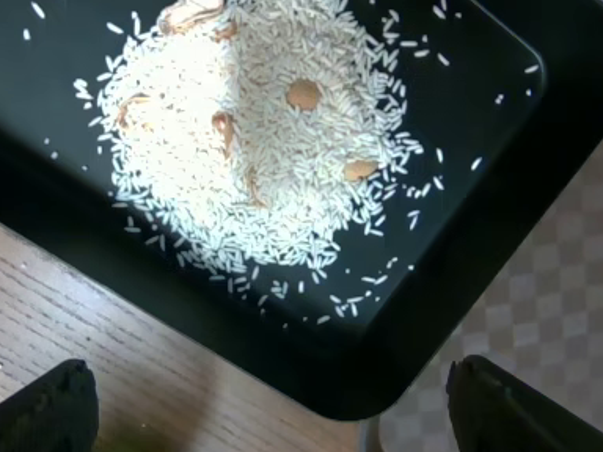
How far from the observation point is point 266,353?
22.2 centimetres

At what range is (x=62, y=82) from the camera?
0.656ft

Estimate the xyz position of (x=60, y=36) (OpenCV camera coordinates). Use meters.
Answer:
(-0.097, -0.076, 0.196)

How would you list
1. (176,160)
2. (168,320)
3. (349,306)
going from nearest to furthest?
(168,320) < (176,160) < (349,306)

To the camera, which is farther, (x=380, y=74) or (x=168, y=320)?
(x=380, y=74)

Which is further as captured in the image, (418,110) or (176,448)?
(176,448)

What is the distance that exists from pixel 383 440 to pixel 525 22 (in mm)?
203

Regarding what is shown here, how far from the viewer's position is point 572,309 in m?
0.26

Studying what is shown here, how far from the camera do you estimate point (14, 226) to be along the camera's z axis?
0.17m

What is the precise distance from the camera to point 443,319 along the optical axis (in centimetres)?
21.6

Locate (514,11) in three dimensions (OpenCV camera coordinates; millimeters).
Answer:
(87, -88, 211)

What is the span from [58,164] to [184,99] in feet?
0.20

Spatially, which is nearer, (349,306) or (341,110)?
(341,110)

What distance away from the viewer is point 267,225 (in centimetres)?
22.4

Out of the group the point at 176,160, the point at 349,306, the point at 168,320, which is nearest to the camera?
the point at 168,320

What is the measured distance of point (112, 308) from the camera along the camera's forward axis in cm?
22.9

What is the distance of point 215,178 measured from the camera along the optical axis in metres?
0.21

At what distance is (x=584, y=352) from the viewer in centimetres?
26.2

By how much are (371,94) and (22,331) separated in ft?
0.62

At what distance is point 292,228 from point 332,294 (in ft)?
0.12

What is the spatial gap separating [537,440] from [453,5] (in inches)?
7.47

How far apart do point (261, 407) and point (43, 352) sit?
10.6cm

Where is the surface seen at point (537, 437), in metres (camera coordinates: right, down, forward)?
(0.032, 0.029, 0.072)
